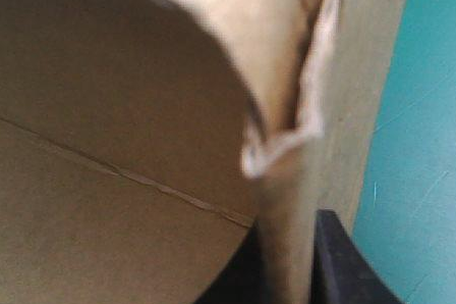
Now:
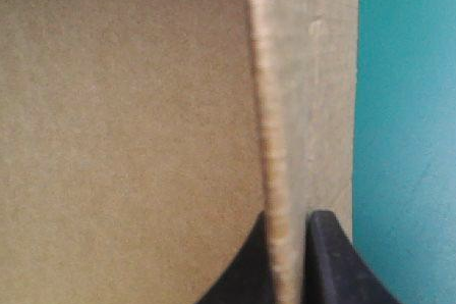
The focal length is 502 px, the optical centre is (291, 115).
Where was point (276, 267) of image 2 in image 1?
moved
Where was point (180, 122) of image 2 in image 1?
out of view
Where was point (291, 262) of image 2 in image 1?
moved
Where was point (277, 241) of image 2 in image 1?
moved
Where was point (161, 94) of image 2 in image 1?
out of view
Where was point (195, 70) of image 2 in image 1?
out of view
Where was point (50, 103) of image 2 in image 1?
out of view
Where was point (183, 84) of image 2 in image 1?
out of view
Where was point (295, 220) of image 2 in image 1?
moved
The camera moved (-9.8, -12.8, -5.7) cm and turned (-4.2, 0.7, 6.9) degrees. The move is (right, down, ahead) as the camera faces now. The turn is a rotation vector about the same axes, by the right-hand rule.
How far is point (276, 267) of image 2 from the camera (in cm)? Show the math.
Same point in image 1: it moved, so can't triangulate
Depth by eye ≈ 9.0 cm
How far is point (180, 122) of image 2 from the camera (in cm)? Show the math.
Same point in image 1: out of view, so can't triangulate
Depth by eye ≈ 18.3 cm
